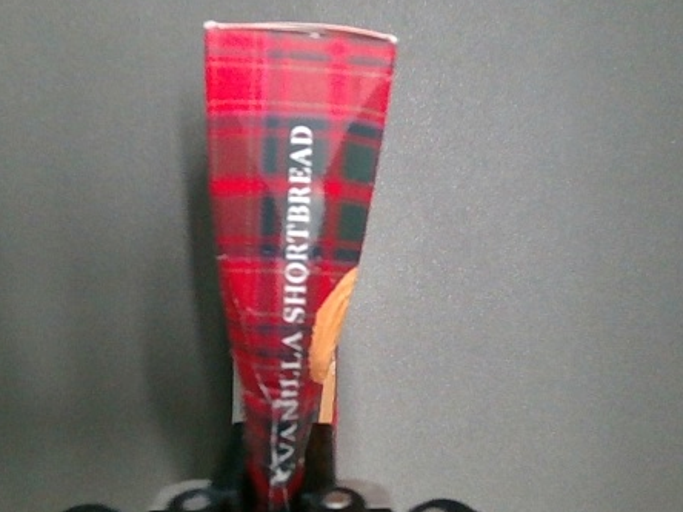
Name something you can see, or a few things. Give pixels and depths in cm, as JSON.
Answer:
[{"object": "red cookie box", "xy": [294, 283], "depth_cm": 12.3}]

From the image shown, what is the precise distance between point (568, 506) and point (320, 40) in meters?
0.22

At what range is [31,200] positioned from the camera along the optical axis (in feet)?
0.72

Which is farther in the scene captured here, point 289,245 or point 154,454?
point 154,454

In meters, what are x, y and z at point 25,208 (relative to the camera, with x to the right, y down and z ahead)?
(-0.118, -0.018, 0.218)

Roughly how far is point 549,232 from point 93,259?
0.590 ft

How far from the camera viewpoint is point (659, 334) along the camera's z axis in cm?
25.2

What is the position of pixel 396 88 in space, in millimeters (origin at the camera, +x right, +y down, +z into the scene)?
(21, -65, 234)

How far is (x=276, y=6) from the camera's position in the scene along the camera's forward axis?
22.6cm

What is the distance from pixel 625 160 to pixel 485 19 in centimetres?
8.1

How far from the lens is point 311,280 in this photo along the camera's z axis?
0.407 ft

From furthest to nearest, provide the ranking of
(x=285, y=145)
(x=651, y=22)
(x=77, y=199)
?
1. (x=651, y=22)
2. (x=77, y=199)
3. (x=285, y=145)

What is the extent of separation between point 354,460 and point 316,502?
12.7 centimetres

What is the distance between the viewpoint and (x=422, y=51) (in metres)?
0.23

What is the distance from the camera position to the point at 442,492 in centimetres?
24.4

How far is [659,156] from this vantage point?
9.80 inches

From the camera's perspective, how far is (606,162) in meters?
0.25
